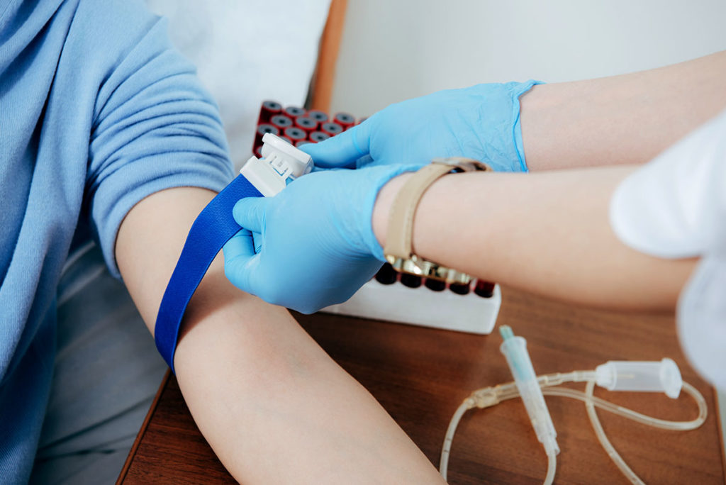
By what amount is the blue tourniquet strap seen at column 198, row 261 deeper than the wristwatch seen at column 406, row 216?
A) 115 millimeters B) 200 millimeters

A

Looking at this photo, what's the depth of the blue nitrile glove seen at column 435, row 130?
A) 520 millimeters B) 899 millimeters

A

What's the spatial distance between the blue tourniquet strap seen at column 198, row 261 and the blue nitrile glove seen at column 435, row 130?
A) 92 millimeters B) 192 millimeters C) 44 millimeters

B

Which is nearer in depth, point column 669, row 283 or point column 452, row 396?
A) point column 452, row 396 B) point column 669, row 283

B

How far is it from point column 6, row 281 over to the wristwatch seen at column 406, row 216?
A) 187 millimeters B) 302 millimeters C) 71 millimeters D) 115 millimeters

B

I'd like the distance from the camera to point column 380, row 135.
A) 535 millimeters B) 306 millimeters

A

